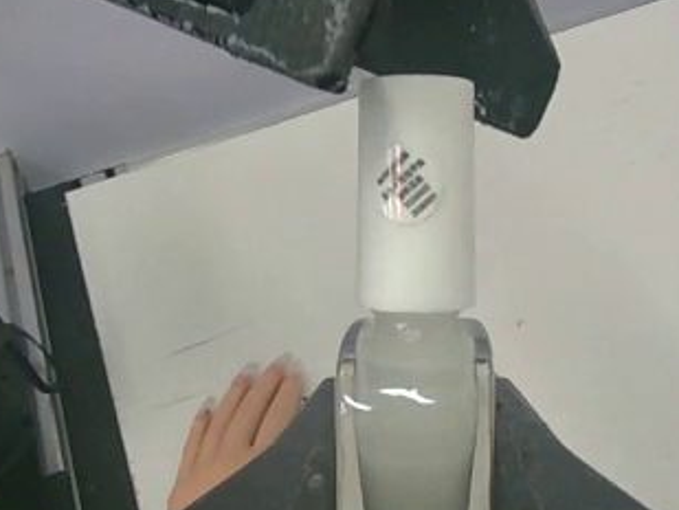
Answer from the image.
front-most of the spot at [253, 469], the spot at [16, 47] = The spot at [253, 469].
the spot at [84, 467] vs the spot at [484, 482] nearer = The spot at [484, 482].
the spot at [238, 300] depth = 0.63m.
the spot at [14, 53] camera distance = 0.73m.
